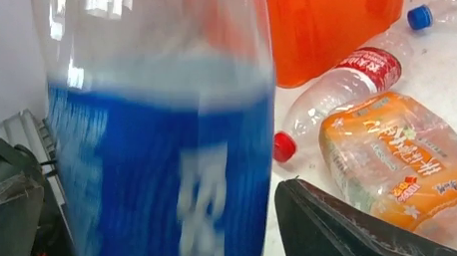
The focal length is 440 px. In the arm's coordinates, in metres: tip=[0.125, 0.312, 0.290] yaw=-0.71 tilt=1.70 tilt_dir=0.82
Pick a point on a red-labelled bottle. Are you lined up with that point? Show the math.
Red-labelled bottle: at (344, 84)
Where the gripper would land if lowered straight down: below the image
Offset right in the image: about 0.146 m
Offset up in the image: about 0.314 m
Image right, in the arm's axes = (cos(yaw), sin(yaw)) = (cos(-0.71), sin(-0.71)) = (0.758, -0.652)
Image up, in the arm's axes = (-sin(yaw), cos(yaw)) = (0.652, 0.758)
Move = offset right * image right + offset up * image up = 0.146 * (0.758, -0.652) + 0.314 * (0.652, 0.758) = (0.315, 0.143) m
Goal = tip + move = (0.125, 0.312) + (0.315, 0.143) = (0.440, 0.455) m
Length of the move = sqrt(0.315^2 + 0.143^2) = 0.346 m
Lined up (within 0.02 m)? 0.346 >= 0.02, so no
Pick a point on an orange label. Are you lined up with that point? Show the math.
Orange label: at (404, 157)
Where the gripper would land if lowered straight down: below the image
Offset right in the image: about 0.158 m
Offset up in the image: about 0.174 m
Image right, in the arm's axes = (cos(yaw), sin(yaw)) = (cos(-0.71), sin(-0.71)) = (0.758, -0.652)
Image up, in the arm's axes = (-sin(yaw), cos(yaw)) = (0.652, 0.758)
Move = offset right * image right + offset up * image up = 0.158 * (0.758, -0.652) + 0.174 * (0.652, 0.758) = (0.233, 0.029) m
Goal = tip + move = (0.125, 0.312) + (0.233, 0.029) = (0.358, 0.341) m
Length of the move = sqrt(0.233^2 + 0.029^2) = 0.235 m
Lined up (within 0.02 m)? 0.235 >= 0.02, so no
